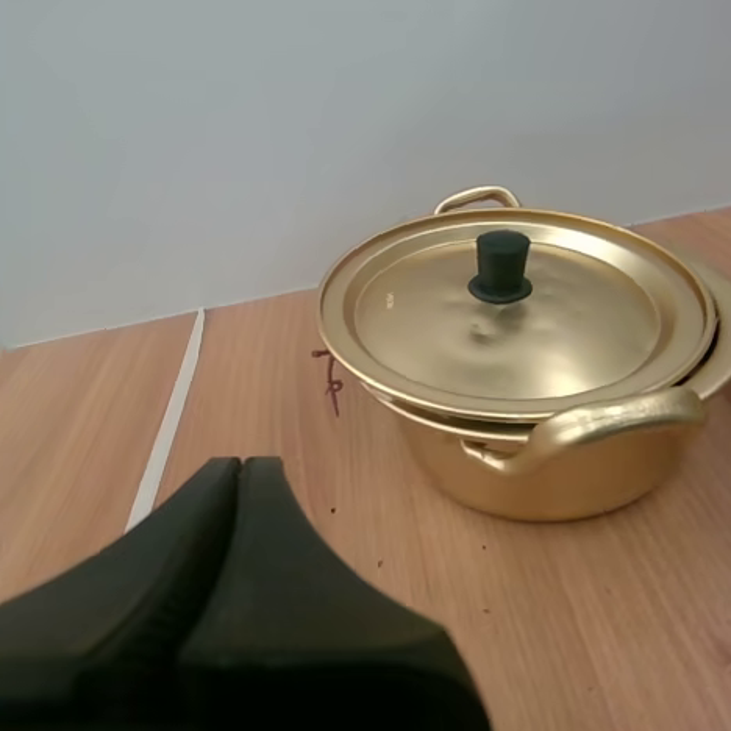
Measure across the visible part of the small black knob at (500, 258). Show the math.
True size ≈ 3.2 cm
Edge pixels: (500, 230), (500, 303)
Size in pixels = 303 - 230 = 73 px
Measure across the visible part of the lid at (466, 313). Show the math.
True size ≈ 16.3 cm
Edge pixels: (320, 313), (714, 313)
Size in pixels = 714 - 320 = 394 px
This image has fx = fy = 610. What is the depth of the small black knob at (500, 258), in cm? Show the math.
Distance from the camera = focal length * true size / size in pixels = 610 * 3.2 / 73 = 26.7 cm
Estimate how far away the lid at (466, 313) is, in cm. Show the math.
Distance from the camera = focal length * true size / size in pixels = 610 * 16.3 / 394 = 25.2 cm
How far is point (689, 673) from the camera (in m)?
0.198
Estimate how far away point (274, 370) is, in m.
0.410
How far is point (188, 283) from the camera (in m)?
0.500
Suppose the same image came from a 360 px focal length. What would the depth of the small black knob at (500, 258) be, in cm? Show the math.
Distance from the camera = focal length * true size / size in pixels = 360 * 3.2 / 73 = 15.8 cm
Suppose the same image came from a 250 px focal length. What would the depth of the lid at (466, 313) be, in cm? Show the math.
Distance from the camera = focal length * true size / size in pixels = 250 * 16.3 / 394 = 10.3 cm
